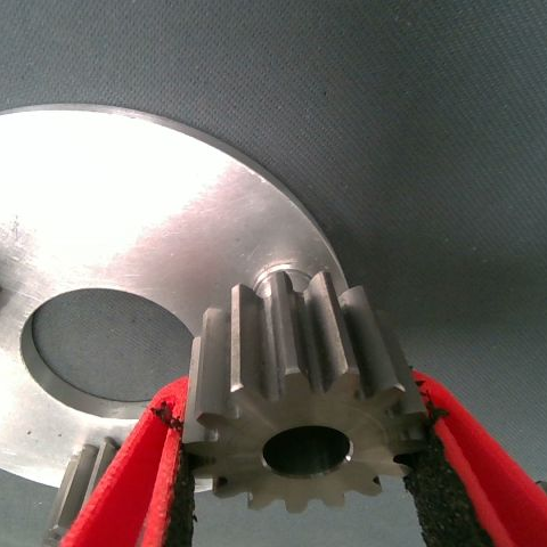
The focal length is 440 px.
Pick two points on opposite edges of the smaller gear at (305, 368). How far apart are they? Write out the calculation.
True span ≈ 4.4 cm
Opposite edges: (302, 510), (307, 286)
Span in the image = √((307 − 302)² + (510 − 286)²) = 224 px
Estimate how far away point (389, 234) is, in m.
0.11
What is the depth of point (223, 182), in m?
0.09
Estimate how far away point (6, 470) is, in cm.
14.7
